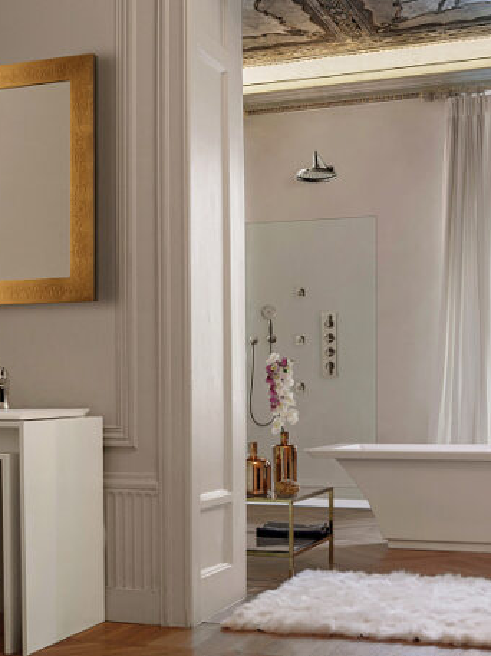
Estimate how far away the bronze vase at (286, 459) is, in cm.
482.4
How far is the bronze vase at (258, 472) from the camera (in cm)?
465.2
